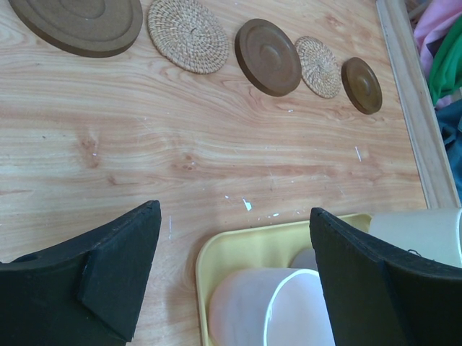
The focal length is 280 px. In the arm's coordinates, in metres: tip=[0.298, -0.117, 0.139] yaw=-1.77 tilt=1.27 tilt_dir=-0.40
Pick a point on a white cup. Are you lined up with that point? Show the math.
White cup: pixel (262, 306)
Going straight down, the gripper lands at: (156, 234)
Offset right in the picture ≈ 0.056 m
Offset up in the picture ≈ -0.053 m
Picture right, in the arm's axes = (cos(yaw), sin(yaw)) = (cos(-1.77), sin(-1.77)) = (-0.198, -0.980)
Picture up, in the arm's axes = (-sin(yaw), cos(yaw)) = (0.980, -0.198)
Move = offset right * picture right + offset up * picture up = 0.056 * (-0.198, -0.980) + (-0.053) * (0.980, -0.198) = (-0.063, -0.044) m
New position = tip + move = (0.298, -0.117) + (-0.063, -0.044) = (0.235, -0.161) m
Distance to move = sqrt((-0.063)^2 + (-0.044)^2) = 0.077 m
Lined up (within 0.02 m)? 0.077 >= 0.02, so no
